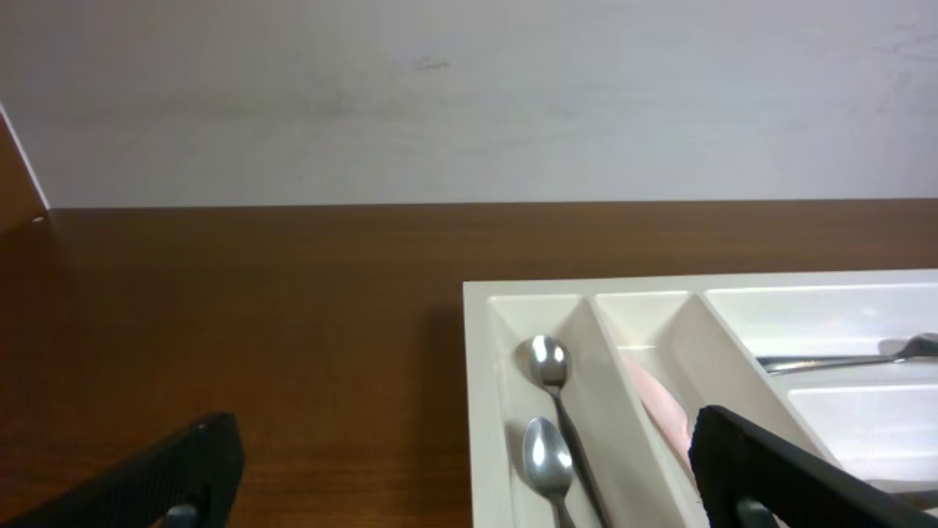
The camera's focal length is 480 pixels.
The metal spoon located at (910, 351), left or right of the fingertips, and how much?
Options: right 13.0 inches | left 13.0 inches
right 13.0 inches
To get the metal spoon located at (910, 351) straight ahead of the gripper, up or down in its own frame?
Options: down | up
down
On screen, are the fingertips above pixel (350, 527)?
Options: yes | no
yes
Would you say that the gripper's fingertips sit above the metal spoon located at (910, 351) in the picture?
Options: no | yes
no
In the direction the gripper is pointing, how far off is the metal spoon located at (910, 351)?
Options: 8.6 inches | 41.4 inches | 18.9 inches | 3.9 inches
8.6 inches
